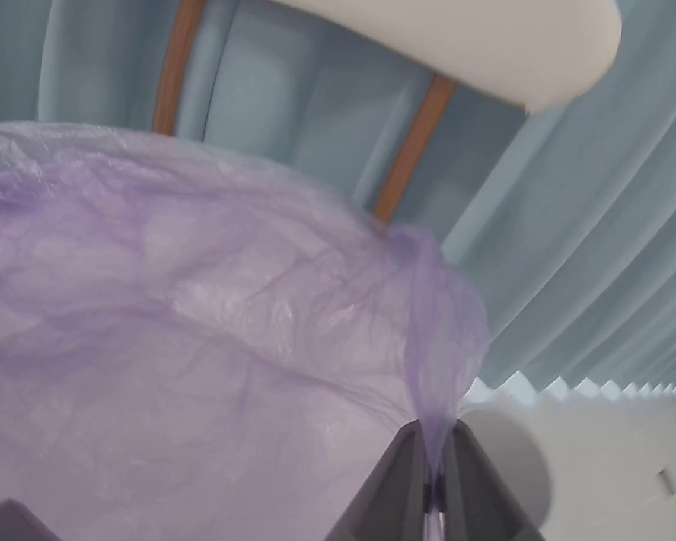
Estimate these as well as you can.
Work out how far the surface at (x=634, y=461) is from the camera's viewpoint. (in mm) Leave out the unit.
660
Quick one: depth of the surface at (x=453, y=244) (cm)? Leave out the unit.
44.6
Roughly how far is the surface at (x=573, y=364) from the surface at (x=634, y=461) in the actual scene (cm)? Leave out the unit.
58.6
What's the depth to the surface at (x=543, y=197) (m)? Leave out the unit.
0.420
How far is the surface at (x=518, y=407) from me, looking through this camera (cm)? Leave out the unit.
75.9
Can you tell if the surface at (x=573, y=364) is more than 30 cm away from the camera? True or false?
true
